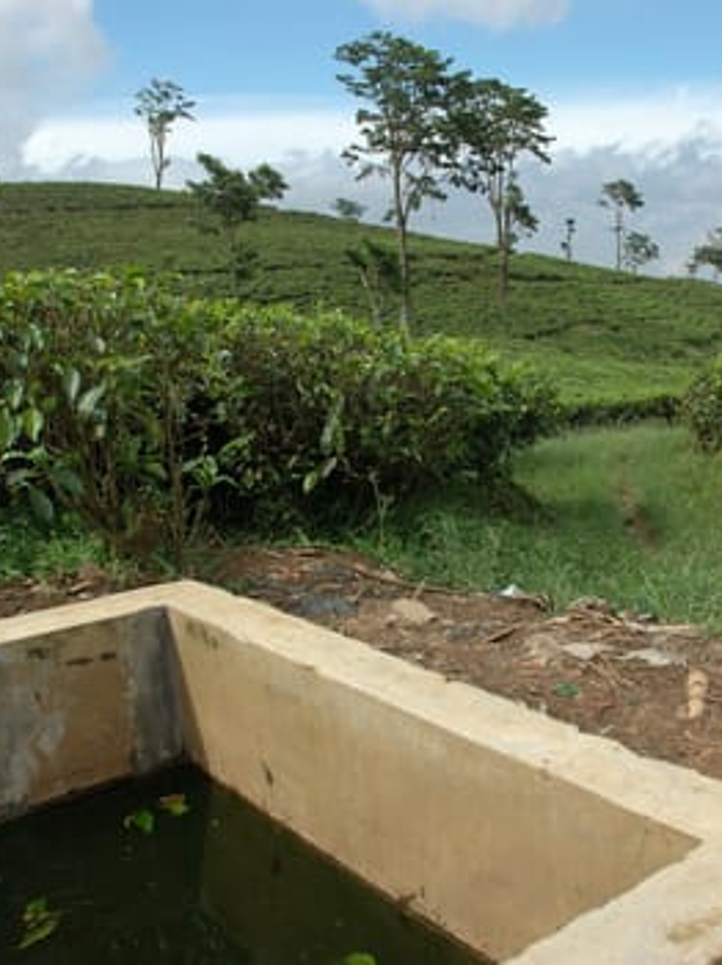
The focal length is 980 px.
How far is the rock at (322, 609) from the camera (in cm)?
361.3
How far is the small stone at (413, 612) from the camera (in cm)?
349.3
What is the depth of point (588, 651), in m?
3.038
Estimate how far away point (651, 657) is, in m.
2.975
